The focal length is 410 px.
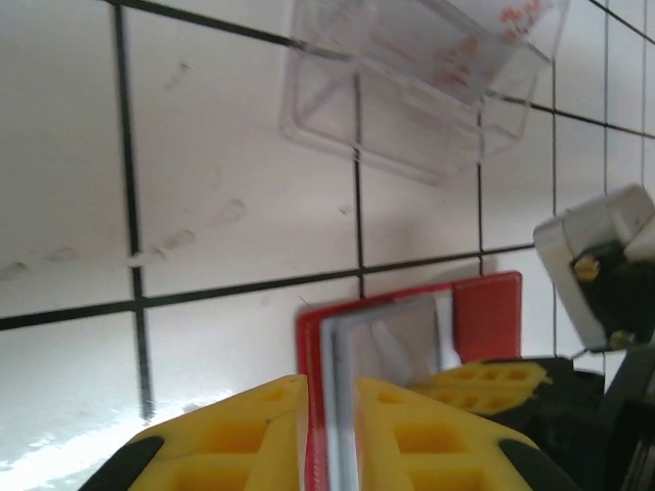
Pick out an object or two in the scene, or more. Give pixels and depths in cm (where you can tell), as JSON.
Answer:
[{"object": "card holder", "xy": [486, 312], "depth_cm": 25.0}, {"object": "clear box", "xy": [409, 92]}]

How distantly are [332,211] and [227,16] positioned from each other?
87 mm

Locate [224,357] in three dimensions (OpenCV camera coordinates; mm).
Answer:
(-39, 42, 156)

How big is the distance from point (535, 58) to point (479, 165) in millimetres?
106

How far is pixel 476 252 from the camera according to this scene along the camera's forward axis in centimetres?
25.1

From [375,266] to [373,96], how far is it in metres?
0.082

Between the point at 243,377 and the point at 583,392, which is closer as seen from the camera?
the point at 583,392

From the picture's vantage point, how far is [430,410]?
7.1 centimetres

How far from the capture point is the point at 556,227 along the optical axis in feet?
0.354

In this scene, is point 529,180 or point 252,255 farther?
point 529,180

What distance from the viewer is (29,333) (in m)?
0.119

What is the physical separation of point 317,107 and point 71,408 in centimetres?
14.5

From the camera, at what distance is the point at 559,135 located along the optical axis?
1.021ft

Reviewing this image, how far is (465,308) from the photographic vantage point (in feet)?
0.777

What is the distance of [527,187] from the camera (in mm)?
286

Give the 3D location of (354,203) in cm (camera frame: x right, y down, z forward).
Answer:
(1.4, -2.1, 19.2)

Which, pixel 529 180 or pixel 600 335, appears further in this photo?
pixel 529 180

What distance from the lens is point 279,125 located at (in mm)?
166
